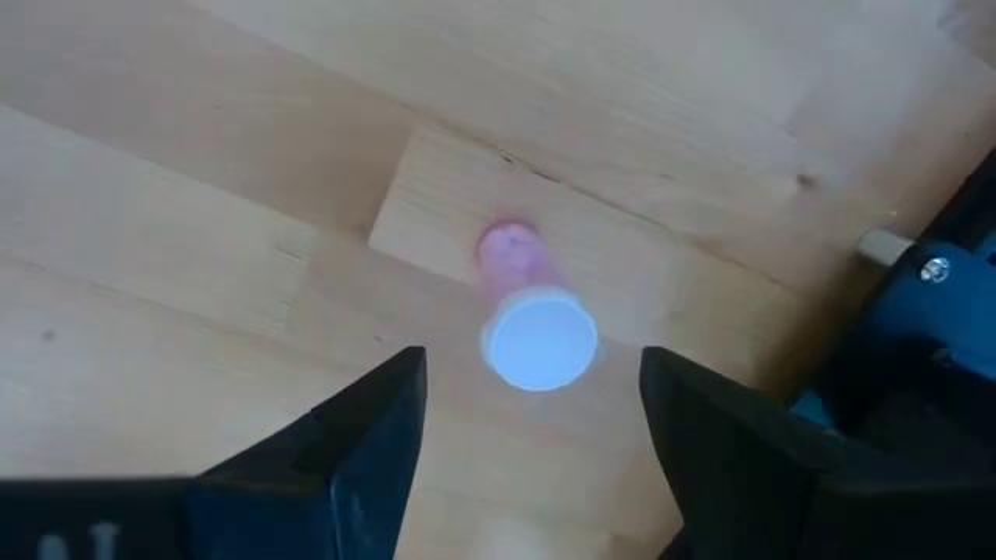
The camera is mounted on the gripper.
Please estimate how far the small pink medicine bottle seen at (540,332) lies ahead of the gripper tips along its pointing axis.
~1.1 centimeters
